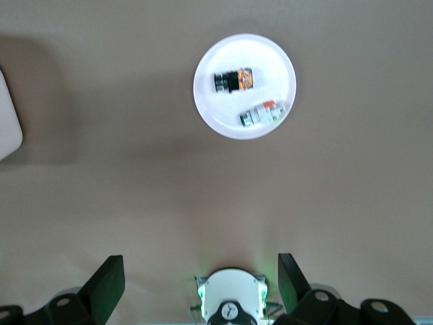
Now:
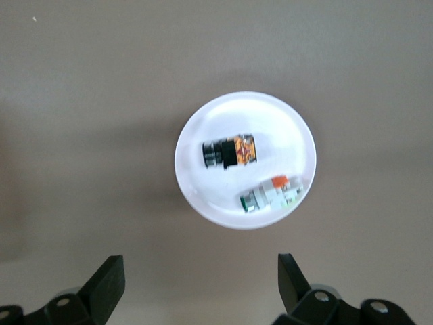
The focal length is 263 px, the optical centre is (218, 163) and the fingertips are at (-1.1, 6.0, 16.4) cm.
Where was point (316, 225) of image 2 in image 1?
[293, 138]
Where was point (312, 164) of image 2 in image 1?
[292, 92]
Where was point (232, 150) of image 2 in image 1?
[236, 79]
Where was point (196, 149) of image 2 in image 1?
[209, 78]
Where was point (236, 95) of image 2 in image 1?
[240, 36]
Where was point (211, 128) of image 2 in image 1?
[220, 62]
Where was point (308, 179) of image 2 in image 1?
[289, 103]
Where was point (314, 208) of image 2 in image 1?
[293, 126]
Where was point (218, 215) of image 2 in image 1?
[224, 129]
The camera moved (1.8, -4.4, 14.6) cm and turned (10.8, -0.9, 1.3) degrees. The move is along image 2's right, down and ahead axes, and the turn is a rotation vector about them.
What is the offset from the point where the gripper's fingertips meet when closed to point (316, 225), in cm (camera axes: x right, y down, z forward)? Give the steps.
Match in image 1: (293, 138)
Lens distortion: small
Corrected for the turn = (293, 138) rotated by (-10.8, 0.9, -1.3) degrees = (297, 186)
Shift in y = 186 - 225 = -39 px
Pixels from centre = 186 - 163 = 23 px
Depth = (focal length * move down - pixels from centre * move ahead) / shift = (263 * (-4.4) - 23 * 14.6) / (-39) = (-1157.2 - 335.8) / (-39) = -1493 / (-39) = 38.3 cm
Right of the camera: about 14.4 cm
Down from the camera: about 9.1 cm
Offset = (right, down, depth) - fingertips = (14.4, 9.1, 38.3) - (-1.1, 6.0, 16.4) = (15.5, 3.1, 21.9) cm
Between the fingers? no
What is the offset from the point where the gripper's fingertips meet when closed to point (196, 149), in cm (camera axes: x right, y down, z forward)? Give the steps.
Match in image 1: (209, 78)
Lens distortion: small
Corrected for the turn = (209, 78) rotated by (-10.8, 0.9, -1.3) degrees = (212, 130)
Shift in y = 130 - 149 = -19 px
Pixels from centre = 130 - 163 = -33 px
Depth = (focal length * move down - pixels from centre * move ahead) / shift = (263 * (-4.4) - (-33) * 14.6) / (-19) = (-1157.2 - (-481.8)) / (-19) = -675.4 / (-19) = 35.5 cm
Right of the camera = (x - centre x) * depth / focal length = (196 - 218) * 35.5 / 263 = -3.0 cm
Down from the camera = (y - centre y) * depth / focal length = (149 - 163) * 35.5 / 263 = -1.9 cm
Offset = (right, down, depth) - fingertips = (-3.0, -1.9, 35.5) - (-1.1, 6.0, 16.4) = (-1.9, -7.9, 19.1) cm
Between the fingers? no
